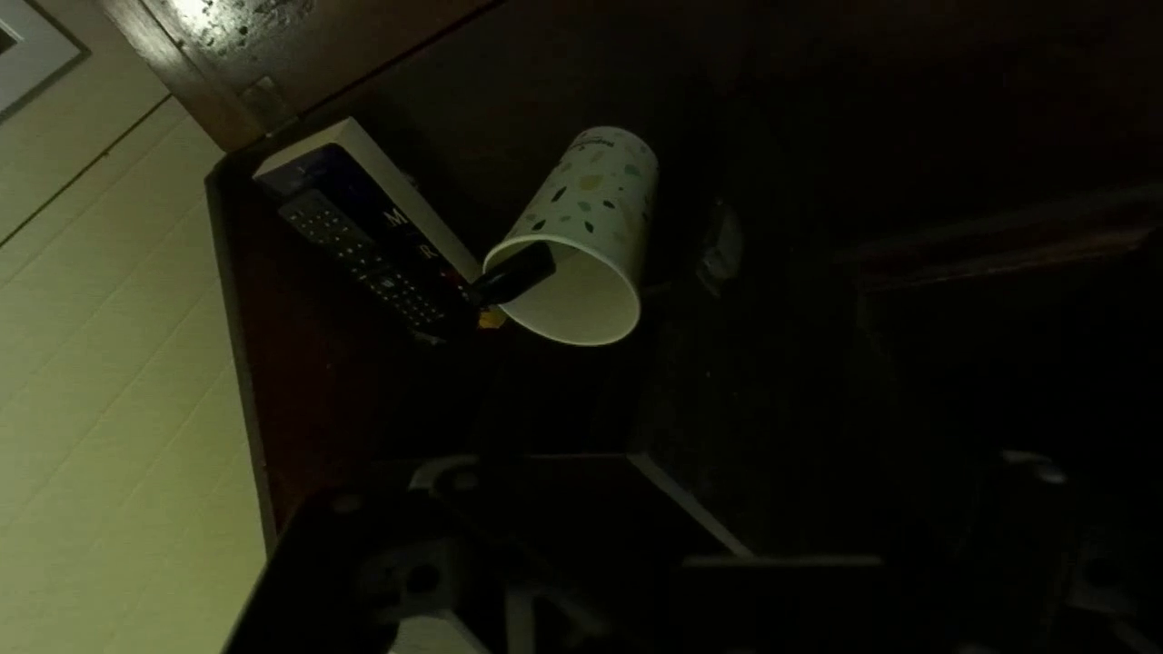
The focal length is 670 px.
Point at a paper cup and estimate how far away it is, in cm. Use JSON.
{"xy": [587, 214], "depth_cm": 34.5}
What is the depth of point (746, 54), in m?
0.341
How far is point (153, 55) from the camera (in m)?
0.478
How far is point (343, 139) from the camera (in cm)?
44.7
